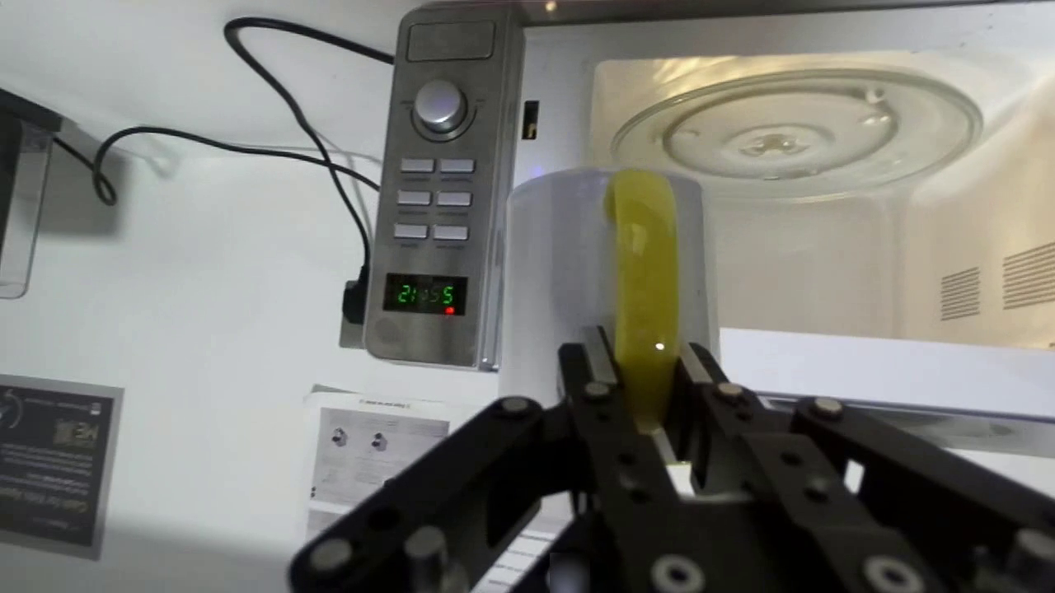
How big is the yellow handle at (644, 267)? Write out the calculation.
Real size ≈ 7.2 cm
Edges: (638, 170), (654, 427)
Size in pixels = √((654 - 638)² + (427 - 170)²) = 257 px
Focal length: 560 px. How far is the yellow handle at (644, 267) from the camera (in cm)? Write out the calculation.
Distance from the camera = focal length × real size / size in pixels = 560 × 7.2 / 257 = 15.7 cm
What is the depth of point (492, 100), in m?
0.36
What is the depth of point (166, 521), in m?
0.75
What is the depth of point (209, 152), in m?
0.77
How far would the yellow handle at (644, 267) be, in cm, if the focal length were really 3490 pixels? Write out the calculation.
Distance from the camera = focal length × real size / size in pixels = 3490 × 7.2 / 257 = 97.8 cm
